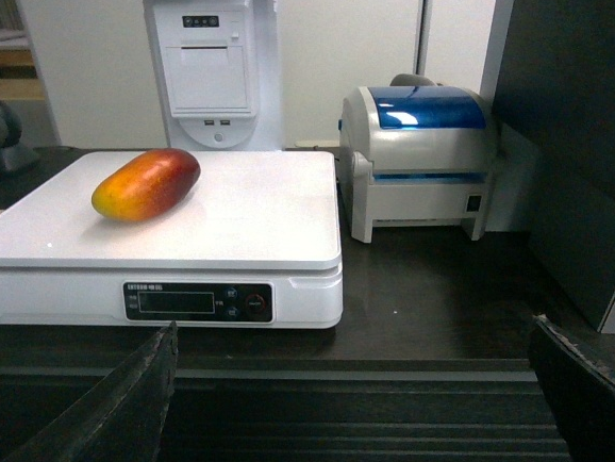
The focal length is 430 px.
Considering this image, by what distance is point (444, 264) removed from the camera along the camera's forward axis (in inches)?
20.38

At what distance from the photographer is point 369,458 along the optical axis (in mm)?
436

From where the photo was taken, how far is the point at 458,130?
1.642ft

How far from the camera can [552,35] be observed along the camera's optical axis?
1.243ft

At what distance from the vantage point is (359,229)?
55.9cm

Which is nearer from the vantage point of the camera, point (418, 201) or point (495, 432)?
point (495, 432)

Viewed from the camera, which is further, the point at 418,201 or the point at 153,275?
the point at 418,201

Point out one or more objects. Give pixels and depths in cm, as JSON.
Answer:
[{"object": "mango", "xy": [147, 184], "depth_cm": 40.8}, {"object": "label printer", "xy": [428, 159], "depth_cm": 50.8}, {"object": "scale", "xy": [268, 211], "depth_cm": 45.1}]

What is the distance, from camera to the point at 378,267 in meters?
0.51

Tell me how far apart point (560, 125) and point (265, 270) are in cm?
28.2

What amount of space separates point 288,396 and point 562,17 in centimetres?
40.8

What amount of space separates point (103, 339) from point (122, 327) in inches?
0.77

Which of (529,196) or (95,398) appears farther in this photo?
(529,196)

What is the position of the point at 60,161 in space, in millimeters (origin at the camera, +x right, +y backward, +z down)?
(-489, -852, -138)

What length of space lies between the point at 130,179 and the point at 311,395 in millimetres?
263

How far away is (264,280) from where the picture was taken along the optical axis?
1.238 ft

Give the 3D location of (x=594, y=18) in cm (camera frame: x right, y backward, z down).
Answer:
(21.2, -32.3, -15.8)

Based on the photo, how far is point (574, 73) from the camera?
34.6cm
